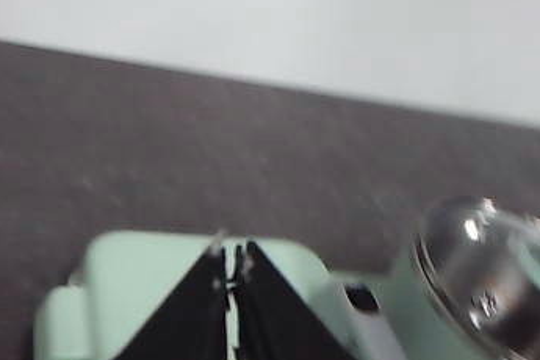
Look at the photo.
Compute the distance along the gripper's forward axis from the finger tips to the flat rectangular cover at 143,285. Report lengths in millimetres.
Around 240mm
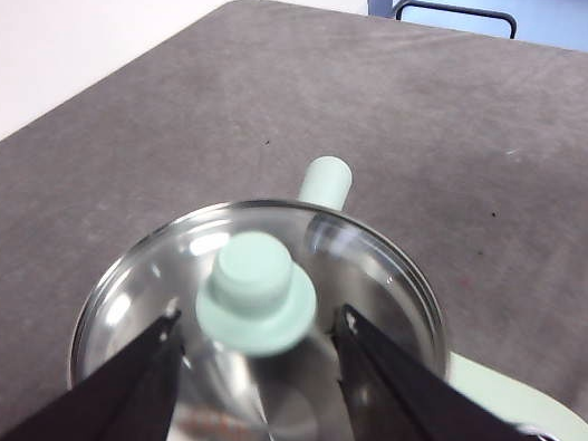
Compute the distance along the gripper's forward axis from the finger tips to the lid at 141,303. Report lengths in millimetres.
Around 113mm
